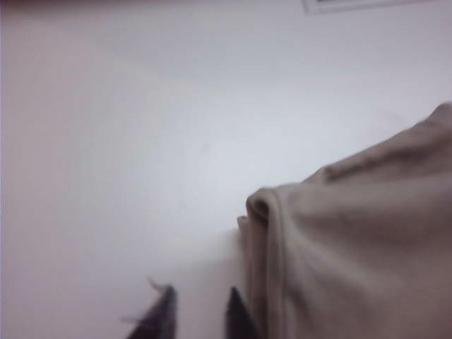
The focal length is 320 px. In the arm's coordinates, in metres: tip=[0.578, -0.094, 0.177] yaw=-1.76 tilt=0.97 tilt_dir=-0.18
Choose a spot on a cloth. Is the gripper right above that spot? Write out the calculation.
Cloth: pixel (349, 244)
Going straight down, the gripper lands at: (219, 317)
Gap right in the picture: about 0.078 m
Gap up in the picture: about 0.039 m
Picture right, in the arm's axes = (cos(yaw), sin(yaw)) = (cos(-1.76), sin(-1.76)) = (-0.188, -0.982)
Picture up, in the arm's axes = (-sin(yaw), cos(yaw)) = (0.982, -0.188)
Move = gap right * picture right + gap up * picture up = 0.078 * (-0.188, -0.982) + 0.039 * (0.982, -0.188) = (0.024, -0.084) m
New position = tip + move = (0.578, -0.094) + (0.024, -0.084) = (0.602, -0.178) m
Distance to move = sqrt(0.024^2 + (-0.084)^2) = 0.087 m
Lined up (within 0.02 m)? 0.087 >= 0.02, so no
